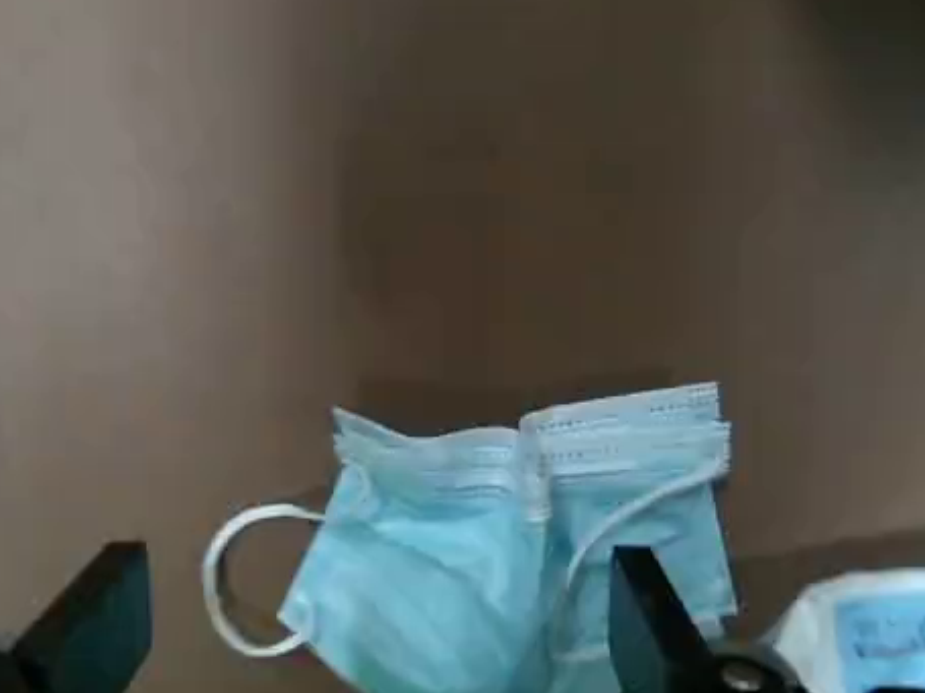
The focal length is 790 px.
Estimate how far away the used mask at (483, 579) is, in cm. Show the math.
True span ≈ 16.8 cm
Edge pixels: (205, 599), (726, 563)
Apparent span = √((726 − 205)² + (599 − 563)²) = 522 px
Depth = focal length × true span ÷ apparent span = 790 × 16.8 ÷ 522 = 25.4 cm
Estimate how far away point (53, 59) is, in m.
0.21
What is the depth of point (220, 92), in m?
0.21
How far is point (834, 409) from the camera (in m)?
0.24
